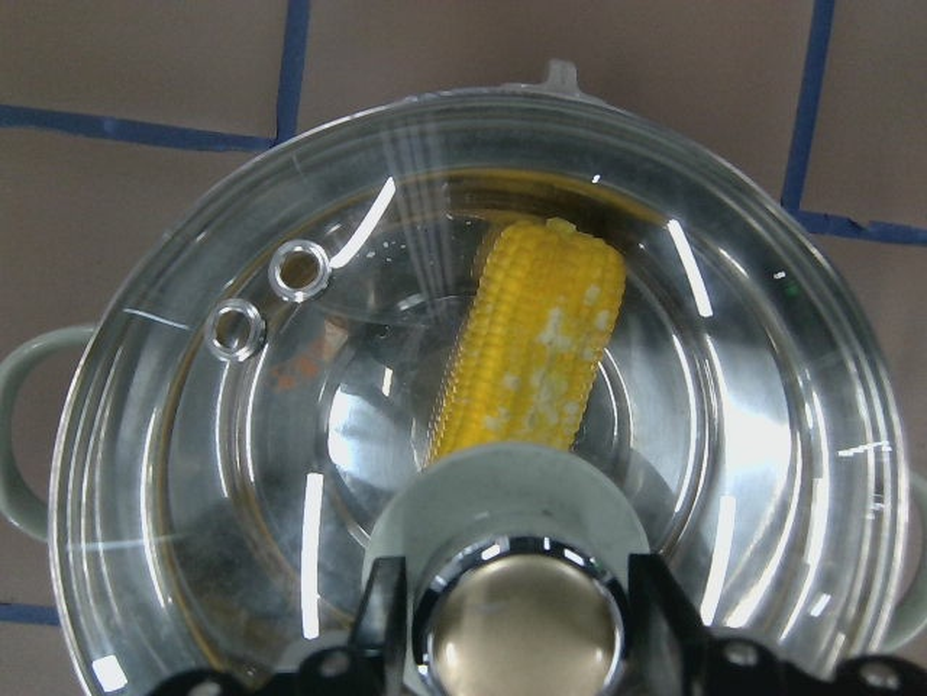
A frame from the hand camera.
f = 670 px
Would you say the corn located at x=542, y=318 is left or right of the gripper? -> Right.
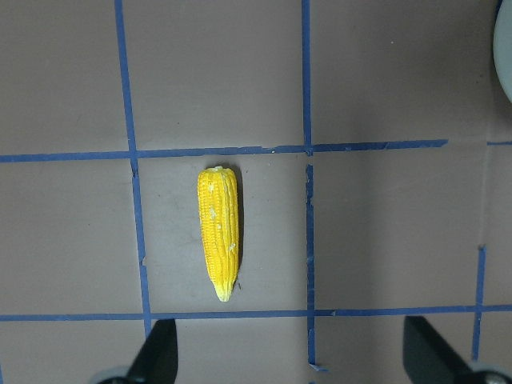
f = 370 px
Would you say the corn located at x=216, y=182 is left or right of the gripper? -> Left.
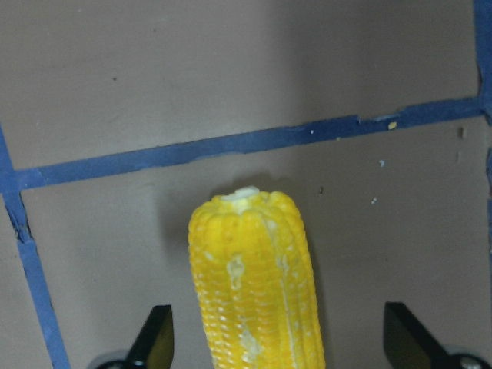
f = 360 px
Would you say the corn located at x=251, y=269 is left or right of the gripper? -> Left.
